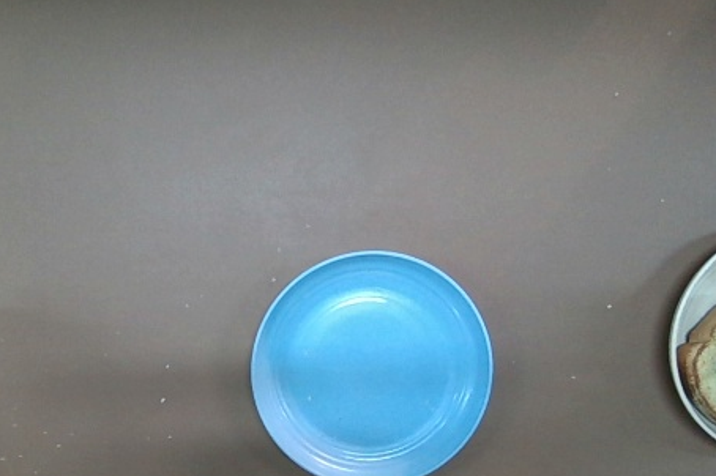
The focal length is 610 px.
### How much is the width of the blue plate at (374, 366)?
0.199 m

